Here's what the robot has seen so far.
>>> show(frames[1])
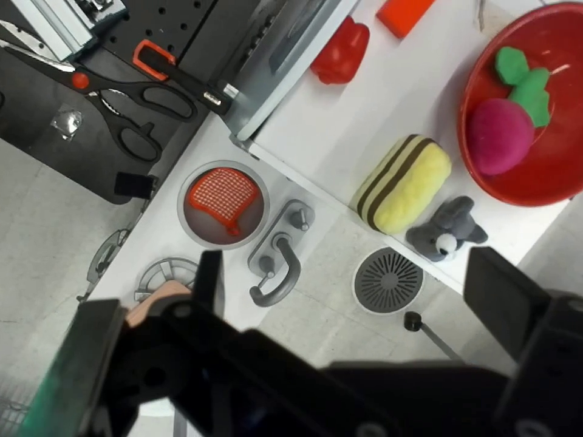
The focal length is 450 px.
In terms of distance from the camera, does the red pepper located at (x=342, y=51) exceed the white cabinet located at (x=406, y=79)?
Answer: No
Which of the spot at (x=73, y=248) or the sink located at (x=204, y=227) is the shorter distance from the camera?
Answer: The sink located at (x=204, y=227)
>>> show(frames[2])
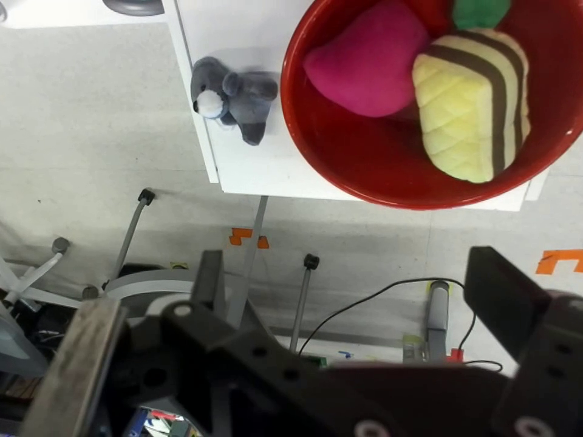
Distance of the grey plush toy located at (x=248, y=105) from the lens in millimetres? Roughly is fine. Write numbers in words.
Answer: Two hundred ninety-one millimetres
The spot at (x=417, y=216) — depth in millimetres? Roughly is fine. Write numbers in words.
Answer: One thousand three hundred seventy-six millimetres
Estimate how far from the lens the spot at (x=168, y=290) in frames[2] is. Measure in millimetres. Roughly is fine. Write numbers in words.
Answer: One thousand four hundred sixteen millimetres
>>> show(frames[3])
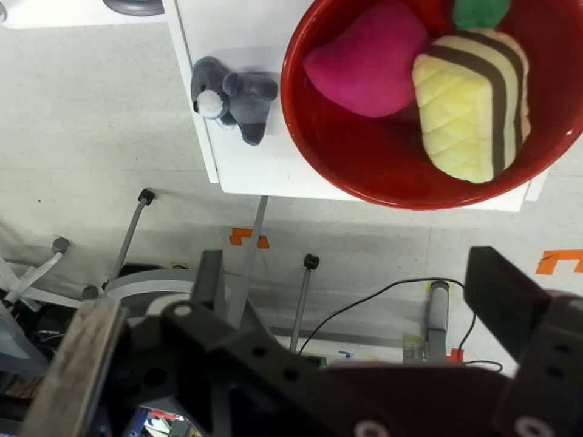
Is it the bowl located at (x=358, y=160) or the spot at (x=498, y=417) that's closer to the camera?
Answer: The spot at (x=498, y=417)
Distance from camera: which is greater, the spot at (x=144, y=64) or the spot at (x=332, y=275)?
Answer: The spot at (x=332, y=275)
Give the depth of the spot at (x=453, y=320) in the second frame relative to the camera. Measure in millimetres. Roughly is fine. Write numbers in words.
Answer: One thousand six hundred seventy-six millimetres
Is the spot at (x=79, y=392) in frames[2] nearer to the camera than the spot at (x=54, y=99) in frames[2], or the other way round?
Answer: The spot at (x=79, y=392) in frames[2]
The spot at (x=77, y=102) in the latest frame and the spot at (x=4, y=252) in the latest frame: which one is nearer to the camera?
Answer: The spot at (x=77, y=102) in the latest frame
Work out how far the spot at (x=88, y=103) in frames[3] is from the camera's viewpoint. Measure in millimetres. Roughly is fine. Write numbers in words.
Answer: One thousand three hundred seventy-nine millimetres
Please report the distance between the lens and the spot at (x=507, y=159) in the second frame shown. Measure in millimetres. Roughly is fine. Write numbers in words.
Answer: Two hundred fifty-six millimetres
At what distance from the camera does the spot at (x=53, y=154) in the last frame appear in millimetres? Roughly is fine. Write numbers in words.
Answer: One thousand five hundred sixty-eight millimetres
